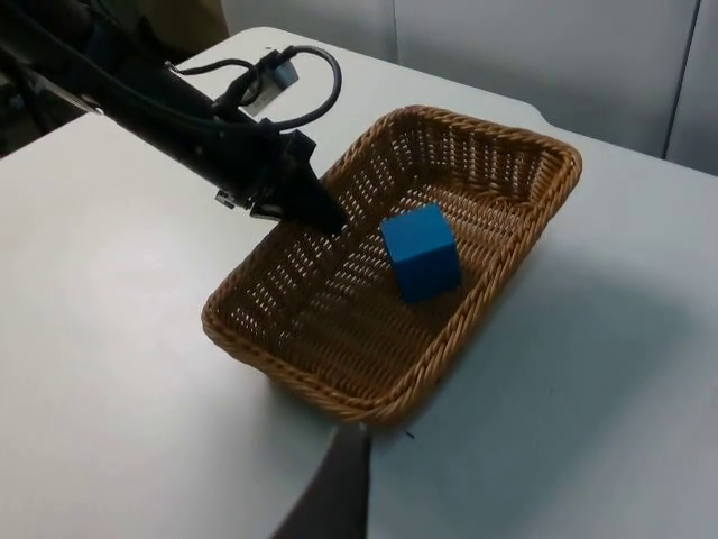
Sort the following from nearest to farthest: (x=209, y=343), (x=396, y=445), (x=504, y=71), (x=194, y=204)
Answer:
(x=396, y=445)
(x=209, y=343)
(x=194, y=204)
(x=504, y=71)

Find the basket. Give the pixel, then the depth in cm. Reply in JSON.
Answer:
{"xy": [370, 405], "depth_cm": 44.2}

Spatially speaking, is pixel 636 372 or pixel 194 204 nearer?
pixel 636 372

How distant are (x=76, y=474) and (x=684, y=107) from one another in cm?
69.8

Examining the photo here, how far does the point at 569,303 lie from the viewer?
0.57 m

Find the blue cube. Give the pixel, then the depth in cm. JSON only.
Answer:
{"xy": [421, 253], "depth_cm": 54.3}

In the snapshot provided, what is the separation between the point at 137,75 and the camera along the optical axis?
1.498ft

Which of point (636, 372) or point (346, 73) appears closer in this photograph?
point (636, 372)

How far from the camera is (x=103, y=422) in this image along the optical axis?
0.54 m

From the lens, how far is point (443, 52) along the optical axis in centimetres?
94.1

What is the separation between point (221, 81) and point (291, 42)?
139mm

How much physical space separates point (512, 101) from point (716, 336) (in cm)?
39.2

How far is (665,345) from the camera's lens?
0.53 m

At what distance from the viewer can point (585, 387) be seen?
51.0 centimetres

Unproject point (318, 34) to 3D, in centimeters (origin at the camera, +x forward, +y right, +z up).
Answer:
(110.6, -6.4, 40.9)

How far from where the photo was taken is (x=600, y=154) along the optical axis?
2.341 ft

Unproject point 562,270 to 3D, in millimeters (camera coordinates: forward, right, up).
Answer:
(599, 179, 16)

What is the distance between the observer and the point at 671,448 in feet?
1.54

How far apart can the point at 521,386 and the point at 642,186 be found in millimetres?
279
